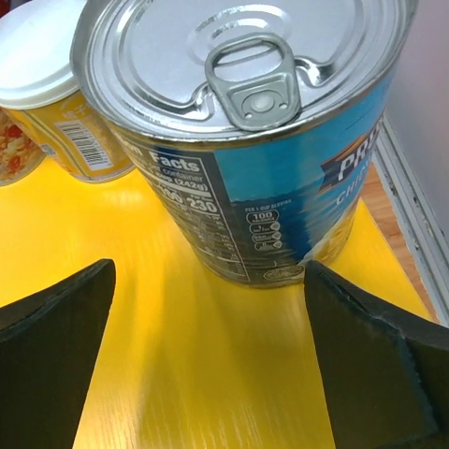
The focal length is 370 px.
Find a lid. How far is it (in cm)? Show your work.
Location: (181, 70)
Edges: (74, 71), (386, 71)
Apparent size = 386 - 74 = 312 px
Actual size ≈ 7.1 cm
Depth = focal length * actual size / apparent size = 370 * 7.1 / 312 = 8.4 cm
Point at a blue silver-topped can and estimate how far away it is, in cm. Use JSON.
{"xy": [246, 108], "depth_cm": 7.2}
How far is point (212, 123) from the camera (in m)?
0.07
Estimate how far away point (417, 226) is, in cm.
56.1
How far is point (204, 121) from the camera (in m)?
0.07
